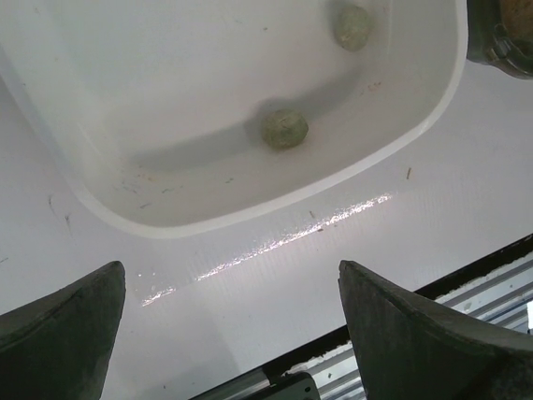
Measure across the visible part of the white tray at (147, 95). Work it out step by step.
Actual span ≈ 25.7 cm
Edges: (28, 118), (437, 118)
Span in pixels = 437 − 28 = 409 px
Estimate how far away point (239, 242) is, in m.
0.324
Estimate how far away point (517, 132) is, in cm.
36.6
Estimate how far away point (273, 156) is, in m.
0.299
